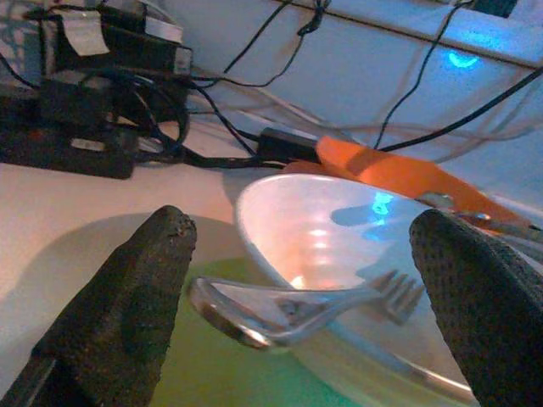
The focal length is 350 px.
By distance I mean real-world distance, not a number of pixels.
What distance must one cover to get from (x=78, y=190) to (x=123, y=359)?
0.839 ft

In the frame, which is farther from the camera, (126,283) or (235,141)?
(235,141)

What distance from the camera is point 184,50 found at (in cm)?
47.7

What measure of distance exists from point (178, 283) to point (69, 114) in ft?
0.83

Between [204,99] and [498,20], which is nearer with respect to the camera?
[498,20]

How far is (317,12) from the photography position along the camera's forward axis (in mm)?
406

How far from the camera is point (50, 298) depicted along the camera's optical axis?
179mm

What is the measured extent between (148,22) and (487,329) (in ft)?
1.66

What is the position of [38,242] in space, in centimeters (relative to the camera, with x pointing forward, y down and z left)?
(21.1, 2.4, 14.8)

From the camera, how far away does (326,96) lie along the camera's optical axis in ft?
1.60

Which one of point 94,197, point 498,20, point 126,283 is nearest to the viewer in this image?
point 126,283

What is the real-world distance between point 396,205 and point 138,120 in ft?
1.05

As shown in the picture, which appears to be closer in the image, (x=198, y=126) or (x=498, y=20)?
(x=498, y=20)

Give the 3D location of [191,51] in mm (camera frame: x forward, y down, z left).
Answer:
(490, -220, 123)

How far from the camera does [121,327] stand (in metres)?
0.06

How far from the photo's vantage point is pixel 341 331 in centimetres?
10.1

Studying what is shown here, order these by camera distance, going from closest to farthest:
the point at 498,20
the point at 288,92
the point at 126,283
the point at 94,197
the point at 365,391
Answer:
the point at 126,283 → the point at 365,391 → the point at 94,197 → the point at 498,20 → the point at 288,92

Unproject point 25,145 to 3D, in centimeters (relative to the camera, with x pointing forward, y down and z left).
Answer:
(27.6, -4.8, 20.4)

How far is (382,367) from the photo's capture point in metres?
0.10

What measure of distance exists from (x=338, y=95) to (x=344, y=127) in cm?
4.6

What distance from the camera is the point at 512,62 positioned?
406 mm

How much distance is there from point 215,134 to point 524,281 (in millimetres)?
466

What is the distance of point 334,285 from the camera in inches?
8.22
